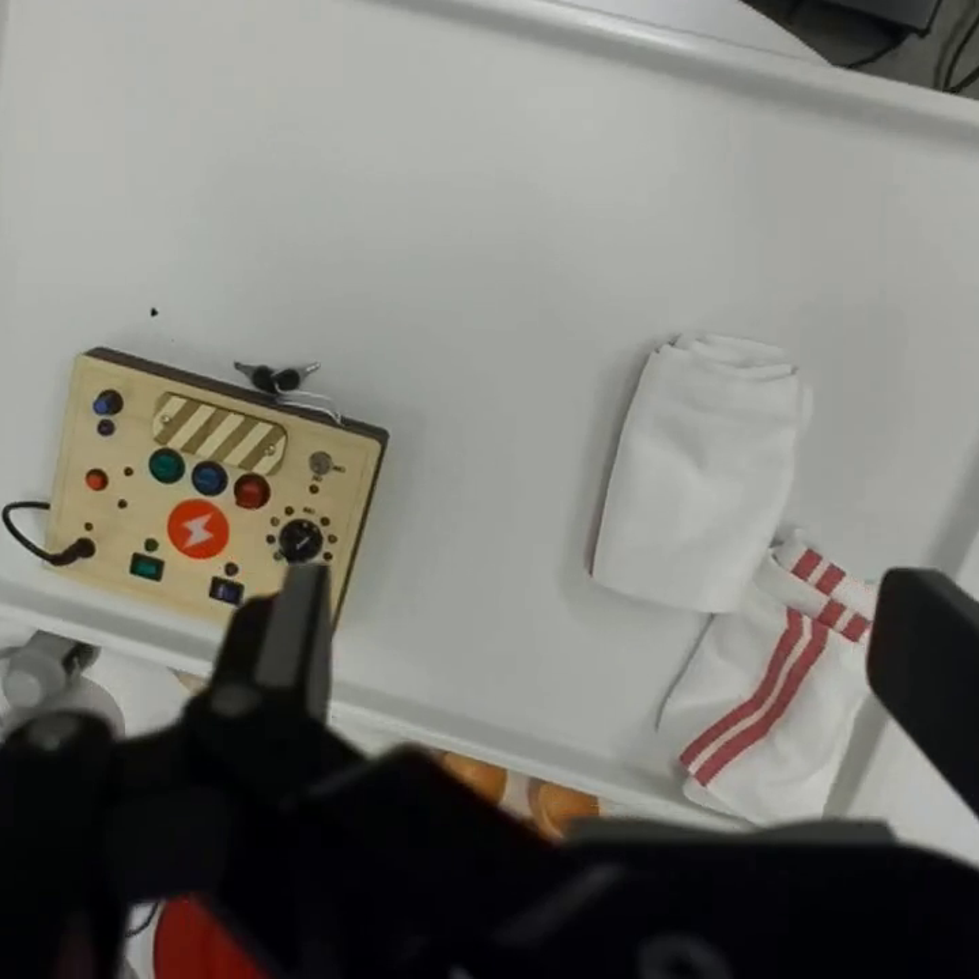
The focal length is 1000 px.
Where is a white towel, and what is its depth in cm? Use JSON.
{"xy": [700, 480], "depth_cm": 56.9}
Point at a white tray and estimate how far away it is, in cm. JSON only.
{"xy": [441, 195], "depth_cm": 57.9}
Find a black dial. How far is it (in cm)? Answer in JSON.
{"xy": [302, 539], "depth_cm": 61.5}
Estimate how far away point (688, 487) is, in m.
0.57
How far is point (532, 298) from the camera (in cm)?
58.7
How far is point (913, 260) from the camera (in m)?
0.56
